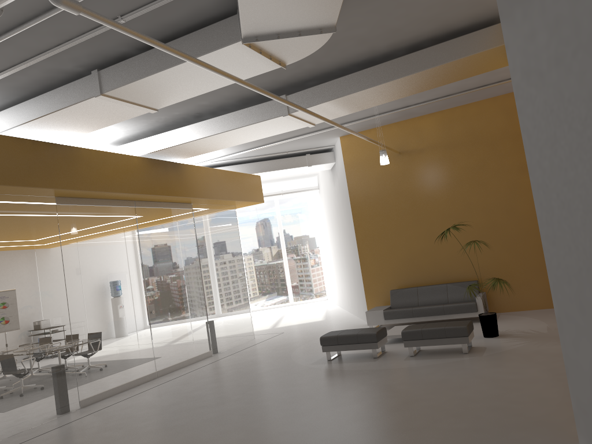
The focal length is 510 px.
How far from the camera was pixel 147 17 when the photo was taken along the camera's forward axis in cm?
540

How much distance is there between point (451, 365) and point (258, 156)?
302 inches

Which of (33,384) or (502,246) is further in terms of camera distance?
(502,246)

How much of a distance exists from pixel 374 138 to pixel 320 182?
527 centimetres

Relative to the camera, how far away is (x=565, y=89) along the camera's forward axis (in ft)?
11.5

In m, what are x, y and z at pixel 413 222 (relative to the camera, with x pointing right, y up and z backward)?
(2.65, -0.02, -11.56)

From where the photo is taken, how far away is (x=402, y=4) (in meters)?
6.00

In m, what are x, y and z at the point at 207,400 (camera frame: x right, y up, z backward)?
(-1.22, -2.48, -7.10)

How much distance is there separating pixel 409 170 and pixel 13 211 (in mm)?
7929

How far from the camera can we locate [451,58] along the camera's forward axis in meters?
6.94

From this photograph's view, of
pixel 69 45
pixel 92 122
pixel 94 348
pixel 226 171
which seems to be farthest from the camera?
pixel 226 171

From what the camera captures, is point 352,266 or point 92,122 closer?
point 92,122

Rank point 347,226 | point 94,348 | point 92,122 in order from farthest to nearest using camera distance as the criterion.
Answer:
1. point 347,226
2. point 94,348
3. point 92,122

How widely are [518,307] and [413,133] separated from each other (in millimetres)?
4346

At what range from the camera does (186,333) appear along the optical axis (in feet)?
33.7

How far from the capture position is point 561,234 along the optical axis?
3.81 m

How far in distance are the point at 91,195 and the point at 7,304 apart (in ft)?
7.08

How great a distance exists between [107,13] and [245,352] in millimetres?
7350

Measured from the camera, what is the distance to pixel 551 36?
359cm

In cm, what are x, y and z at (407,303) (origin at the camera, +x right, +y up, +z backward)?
(241, -177, -1112)

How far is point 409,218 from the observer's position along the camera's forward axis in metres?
11.6

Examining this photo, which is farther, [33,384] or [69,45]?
[33,384]

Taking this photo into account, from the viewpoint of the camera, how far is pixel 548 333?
26.6ft
